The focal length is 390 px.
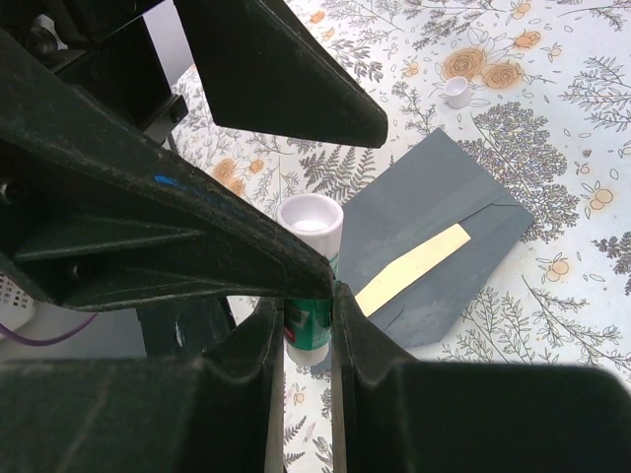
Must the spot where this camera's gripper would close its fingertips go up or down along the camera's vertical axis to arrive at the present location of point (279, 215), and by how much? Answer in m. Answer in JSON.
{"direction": "up", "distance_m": 0.027}

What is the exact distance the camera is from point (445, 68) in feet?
1.24

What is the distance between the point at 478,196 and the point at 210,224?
0.917 ft

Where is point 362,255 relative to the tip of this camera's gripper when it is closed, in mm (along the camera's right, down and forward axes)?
(44, -5, 206)

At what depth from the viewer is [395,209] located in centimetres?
35.4

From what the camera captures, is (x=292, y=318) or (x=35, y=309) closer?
(x=292, y=318)

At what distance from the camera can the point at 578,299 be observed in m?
0.26

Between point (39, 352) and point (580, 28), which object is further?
point (39, 352)

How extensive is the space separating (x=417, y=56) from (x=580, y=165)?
0.653ft

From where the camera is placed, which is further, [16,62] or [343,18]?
[343,18]

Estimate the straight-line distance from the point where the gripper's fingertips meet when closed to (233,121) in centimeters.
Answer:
7.9

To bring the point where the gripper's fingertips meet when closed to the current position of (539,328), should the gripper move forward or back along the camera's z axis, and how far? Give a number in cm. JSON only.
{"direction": "forward", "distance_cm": 11.7}

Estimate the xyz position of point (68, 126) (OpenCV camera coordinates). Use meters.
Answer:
(-0.048, -0.022, 0.074)

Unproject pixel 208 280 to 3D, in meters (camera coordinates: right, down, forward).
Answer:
(-0.030, 0.011, 0.108)

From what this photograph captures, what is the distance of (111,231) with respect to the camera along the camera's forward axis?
9.6 cm

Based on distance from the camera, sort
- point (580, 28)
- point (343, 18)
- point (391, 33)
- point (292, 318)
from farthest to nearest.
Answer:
1. point (343, 18)
2. point (391, 33)
3. point (580, 28)
4. point (292, 318)

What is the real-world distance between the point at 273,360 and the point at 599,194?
0.29 meters

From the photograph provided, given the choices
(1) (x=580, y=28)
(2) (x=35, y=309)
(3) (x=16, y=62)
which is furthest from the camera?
(2) (x=35, y=309)

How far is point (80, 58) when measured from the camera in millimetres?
111

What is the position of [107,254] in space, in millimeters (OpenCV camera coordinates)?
(-61, 4, 112)

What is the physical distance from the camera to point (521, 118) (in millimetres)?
323

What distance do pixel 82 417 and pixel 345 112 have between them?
5.17 inches

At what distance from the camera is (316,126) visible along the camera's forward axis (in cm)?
15.1

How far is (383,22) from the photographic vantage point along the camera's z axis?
1.455 feet

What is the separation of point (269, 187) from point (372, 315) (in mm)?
199

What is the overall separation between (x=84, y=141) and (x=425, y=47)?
1.328 feet

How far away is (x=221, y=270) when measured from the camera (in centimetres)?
10.4
